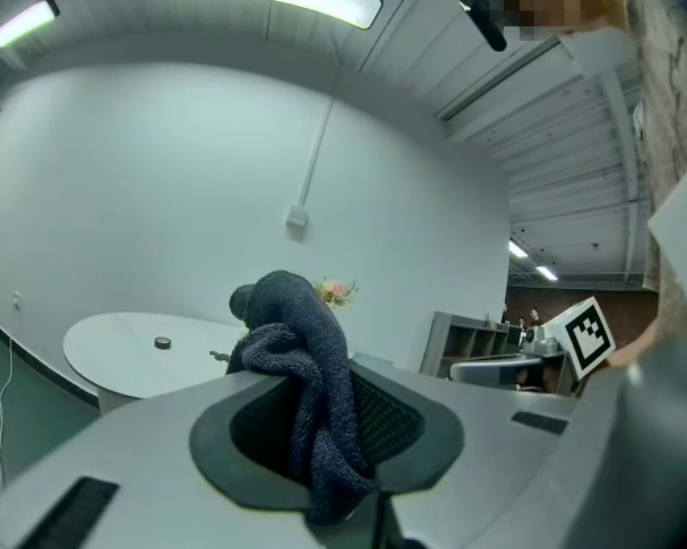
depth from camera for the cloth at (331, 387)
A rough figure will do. roughly 0.09 m
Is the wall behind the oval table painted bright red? No, it's white.
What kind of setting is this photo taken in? It is an indoor room with a plain pale wall, a high ceiling and long lights.
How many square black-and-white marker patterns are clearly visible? There is one clearly visible marker pattern.
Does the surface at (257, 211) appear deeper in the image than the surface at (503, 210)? no
